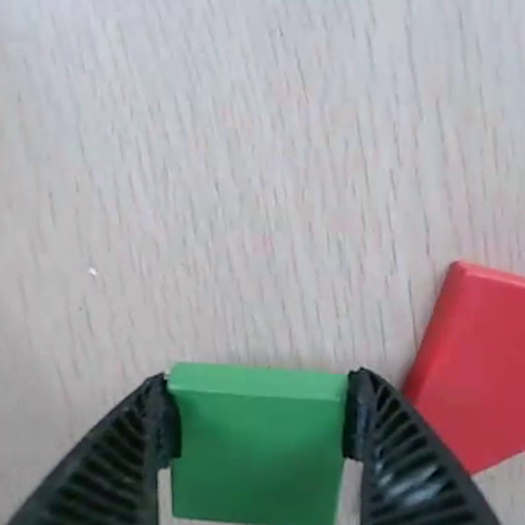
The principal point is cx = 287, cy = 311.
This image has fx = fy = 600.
(1) Give the 3D coordinates of the green square relative to the camera origin, in centimeters, with the axis convention x right, y down, z forward.
Solution: (-0.6, 2.9, 12.9)
